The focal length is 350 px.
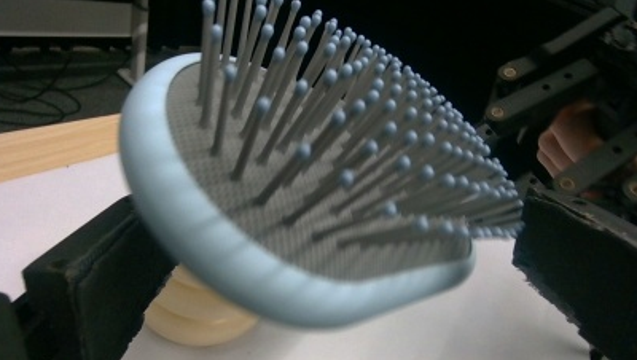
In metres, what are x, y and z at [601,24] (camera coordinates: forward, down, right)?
(0.143, -0.064, 0.117)

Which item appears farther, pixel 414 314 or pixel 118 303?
pixel 414 314

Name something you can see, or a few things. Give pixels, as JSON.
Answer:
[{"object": "bristles", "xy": [360, 136]}]

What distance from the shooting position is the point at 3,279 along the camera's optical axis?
23.0cm

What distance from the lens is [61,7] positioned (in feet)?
4.236

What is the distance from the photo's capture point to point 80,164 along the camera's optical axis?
32.9 centimetres

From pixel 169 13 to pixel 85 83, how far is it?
631 mm

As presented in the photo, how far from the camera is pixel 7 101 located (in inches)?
51.41

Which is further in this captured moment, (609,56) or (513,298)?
(513,298)

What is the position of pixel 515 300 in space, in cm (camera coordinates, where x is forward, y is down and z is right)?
(39.9, 13.8, 22.6)

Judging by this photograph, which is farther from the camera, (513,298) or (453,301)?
(513,298)

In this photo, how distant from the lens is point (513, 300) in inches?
15.64

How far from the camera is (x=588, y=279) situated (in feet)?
0.233

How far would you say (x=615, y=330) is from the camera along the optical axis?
6.7 centimetres

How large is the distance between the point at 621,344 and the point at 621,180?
0.105 m

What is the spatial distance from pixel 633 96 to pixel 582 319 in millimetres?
121

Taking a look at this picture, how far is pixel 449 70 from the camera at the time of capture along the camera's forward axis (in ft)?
3.670

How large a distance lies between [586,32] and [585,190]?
0.221ft
